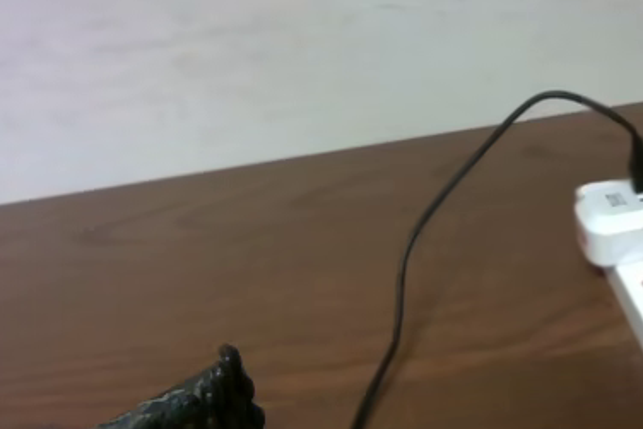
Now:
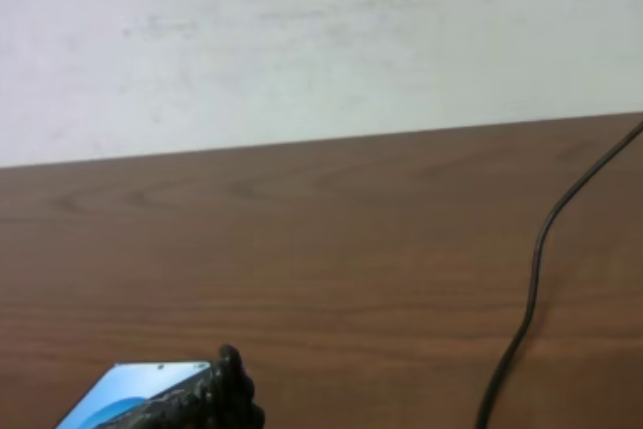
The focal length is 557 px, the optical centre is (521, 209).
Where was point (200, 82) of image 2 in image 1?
[37, 126]
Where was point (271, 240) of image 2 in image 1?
[127, 290]
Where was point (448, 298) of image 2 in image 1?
[320, 329]
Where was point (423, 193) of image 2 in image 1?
[295, 224]
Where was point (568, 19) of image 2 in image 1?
[433, 38]
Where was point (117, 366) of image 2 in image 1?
out of view
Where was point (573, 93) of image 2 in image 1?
[447, 109]
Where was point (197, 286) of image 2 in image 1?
[37, 350]
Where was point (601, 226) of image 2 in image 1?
[474, 239]
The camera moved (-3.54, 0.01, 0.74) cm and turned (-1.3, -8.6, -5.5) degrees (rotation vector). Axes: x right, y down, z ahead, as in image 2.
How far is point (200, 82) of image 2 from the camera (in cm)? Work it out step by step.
Match in image 1: (37, 126)
Lens distortion: too large to triangulate
Depth ≈ 61.6 cm
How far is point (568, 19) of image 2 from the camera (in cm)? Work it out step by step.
Match in image 1: (433, 38)
Lens distortion: small
Corrected for the turn = (433, 38) rotated by (1.3, 8.6, 5.5) degrees = (534, 22)
Parallax in x = 534 - 568 = -34 px
Pixels from centre = 534 - 521 = 13 px
Depth = (focal length * move right - pixels from centre * move ahead) / parallax = (557 * (-3.54) - 13 * 0.74) / (-34) = (-1971.78 - 9.62) / (-34) = -1981.4 / (-34) = 58.3 cm
